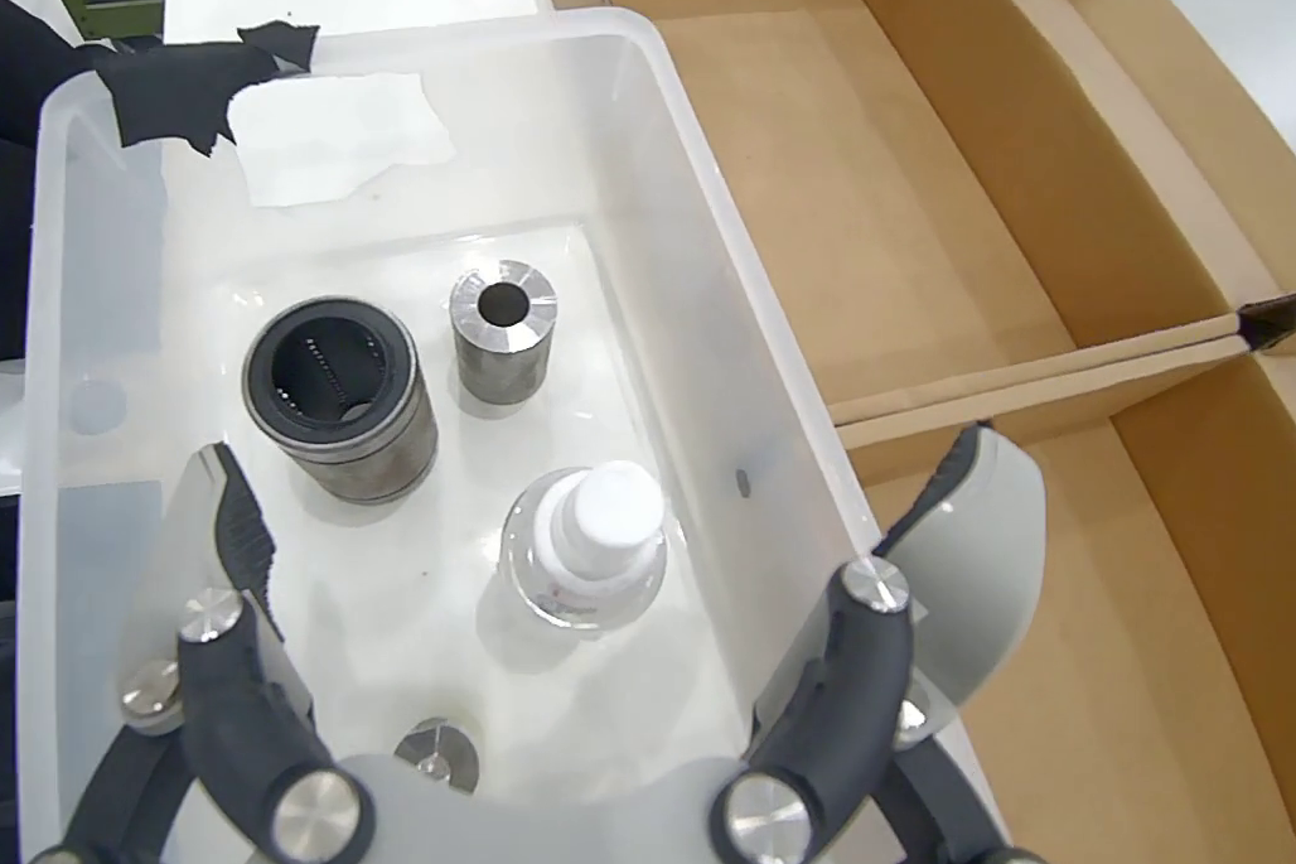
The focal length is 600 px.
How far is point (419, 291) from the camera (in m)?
0.268
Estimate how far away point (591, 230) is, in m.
0.285
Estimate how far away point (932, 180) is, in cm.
31.6
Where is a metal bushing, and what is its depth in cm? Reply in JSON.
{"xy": [334, 386], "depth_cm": 21.6}
